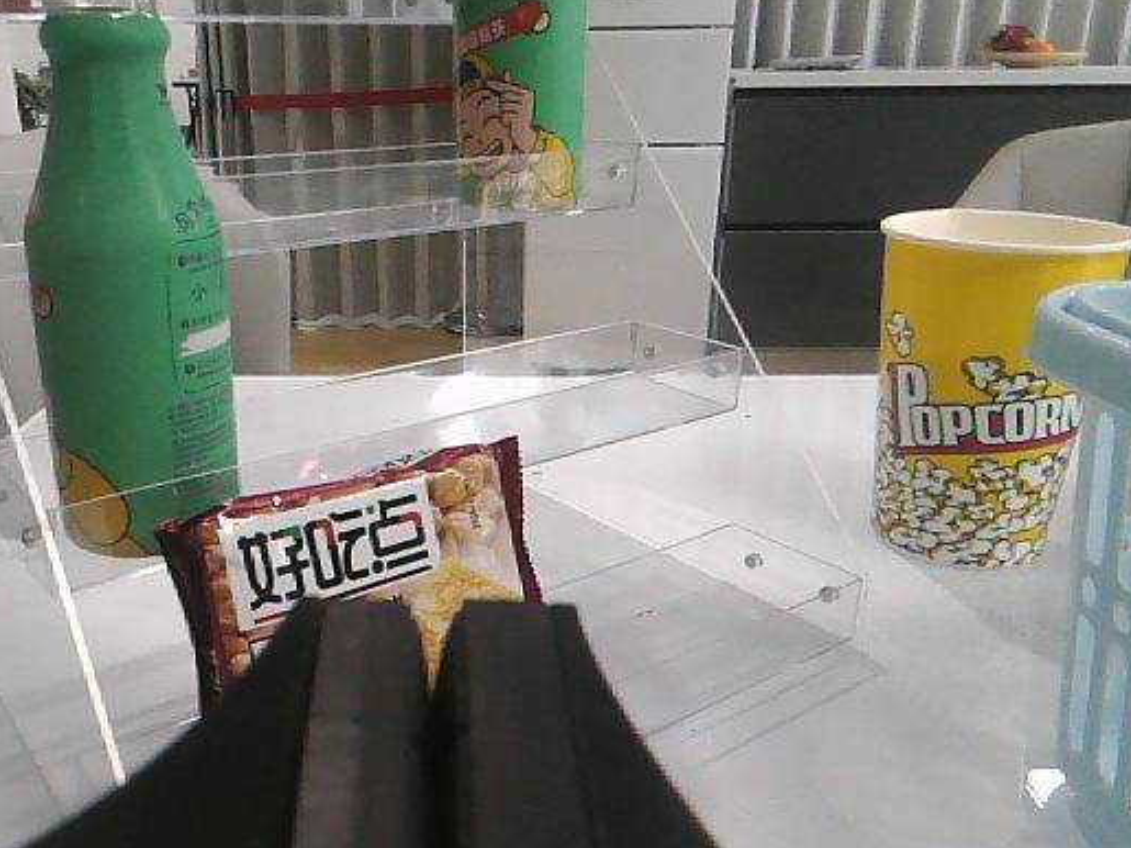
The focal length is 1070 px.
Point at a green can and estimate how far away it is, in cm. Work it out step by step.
Location: (519, 3)
Edge pixels: (457, 81), (583, 81)
Apparent span = 583 - 457 = 126 px
Real span ~ 6.1 cm
Distance from the camera = focal length * real span / apparent span = 1070 * 6.1 / 126 = 51.8 cm
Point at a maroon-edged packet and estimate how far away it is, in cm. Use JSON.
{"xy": [422, 534], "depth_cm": 38.7}
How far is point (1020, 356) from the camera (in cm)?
53.2
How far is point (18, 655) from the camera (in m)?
0.514
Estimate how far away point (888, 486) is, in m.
0.604
